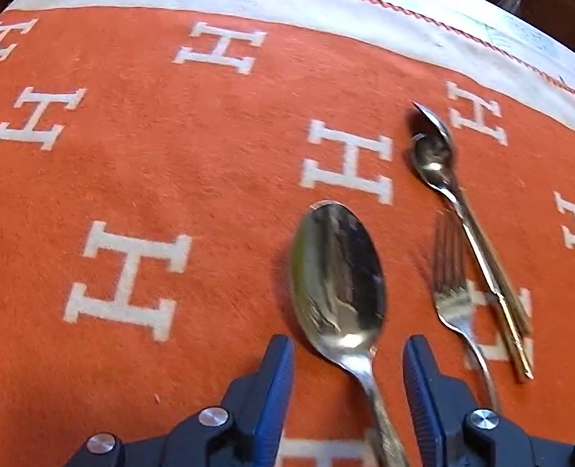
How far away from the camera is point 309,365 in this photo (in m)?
0.142

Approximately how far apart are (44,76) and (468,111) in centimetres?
27.3

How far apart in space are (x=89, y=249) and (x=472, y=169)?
206 mm

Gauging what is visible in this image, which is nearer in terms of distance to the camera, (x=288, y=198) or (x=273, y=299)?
(x=273, y=299)

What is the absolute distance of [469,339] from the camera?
0.156 meters

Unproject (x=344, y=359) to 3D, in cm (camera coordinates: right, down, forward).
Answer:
(2.1, 4.8, 13.9)

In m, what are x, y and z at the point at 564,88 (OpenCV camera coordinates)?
(0.273, -0.154, 0.290)

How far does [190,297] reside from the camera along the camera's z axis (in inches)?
5.73

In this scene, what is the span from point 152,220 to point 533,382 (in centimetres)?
19.9

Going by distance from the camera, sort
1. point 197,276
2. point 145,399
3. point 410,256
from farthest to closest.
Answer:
point 410,256
point 197,276
point 145,399

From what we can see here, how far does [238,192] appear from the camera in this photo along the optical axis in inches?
6.67

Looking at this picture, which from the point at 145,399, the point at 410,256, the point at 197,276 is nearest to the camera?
the point at 145,399

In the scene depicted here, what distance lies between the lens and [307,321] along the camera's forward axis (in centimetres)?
13.8

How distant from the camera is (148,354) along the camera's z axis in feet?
0.437

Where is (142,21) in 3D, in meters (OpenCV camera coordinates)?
(-0.100, -0.140, 0.212)

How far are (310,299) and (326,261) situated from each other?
0.053ft

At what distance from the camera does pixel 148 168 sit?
6.57 inches

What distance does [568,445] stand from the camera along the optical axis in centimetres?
5.9

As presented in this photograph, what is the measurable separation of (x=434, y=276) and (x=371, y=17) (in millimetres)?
208

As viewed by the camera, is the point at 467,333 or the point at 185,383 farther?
the point at 467,333

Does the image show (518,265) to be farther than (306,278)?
Yes

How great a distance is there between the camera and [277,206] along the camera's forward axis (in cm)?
17.0

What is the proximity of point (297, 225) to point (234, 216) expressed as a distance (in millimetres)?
28
